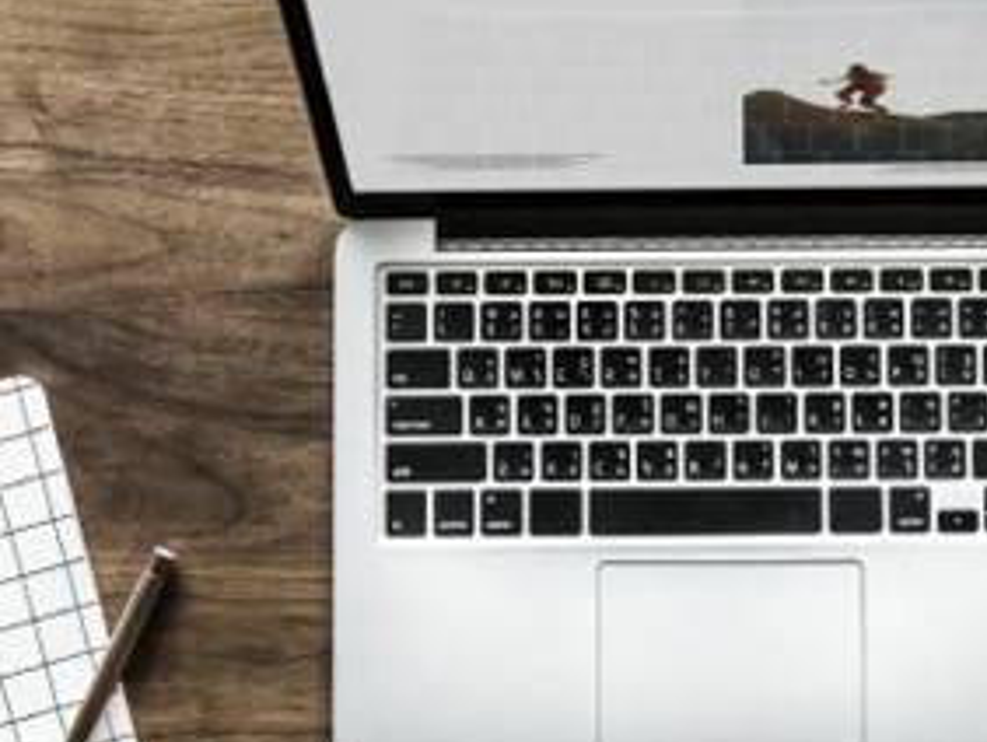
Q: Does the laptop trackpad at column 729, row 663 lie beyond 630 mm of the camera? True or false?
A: true
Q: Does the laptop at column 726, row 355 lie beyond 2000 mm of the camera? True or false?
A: false
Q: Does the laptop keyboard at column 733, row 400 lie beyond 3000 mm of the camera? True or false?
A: false
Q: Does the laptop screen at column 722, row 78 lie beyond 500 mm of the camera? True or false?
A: true
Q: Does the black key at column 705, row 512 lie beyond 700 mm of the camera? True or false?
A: true
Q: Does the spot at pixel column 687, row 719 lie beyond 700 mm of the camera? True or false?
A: true
